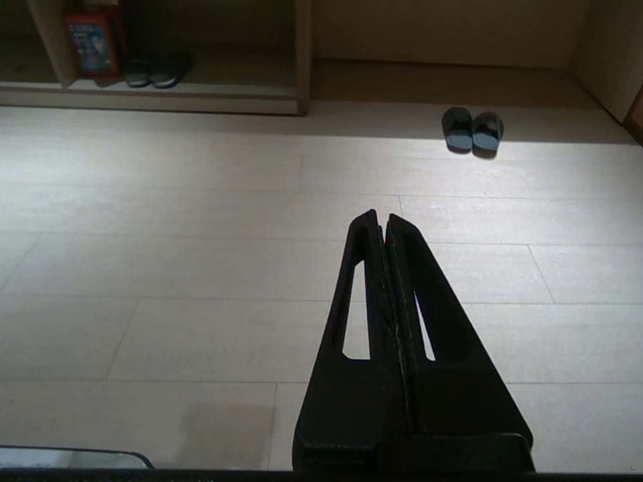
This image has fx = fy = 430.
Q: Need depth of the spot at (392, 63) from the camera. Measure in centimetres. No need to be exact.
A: 191 cm
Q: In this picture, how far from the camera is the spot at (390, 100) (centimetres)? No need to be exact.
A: 164 cm
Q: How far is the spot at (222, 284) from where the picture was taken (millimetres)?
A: 973 mm
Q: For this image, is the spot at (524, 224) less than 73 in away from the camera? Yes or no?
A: Yes
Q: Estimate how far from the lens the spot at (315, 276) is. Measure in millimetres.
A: 989 mm
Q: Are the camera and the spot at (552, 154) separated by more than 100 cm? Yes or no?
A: Yes
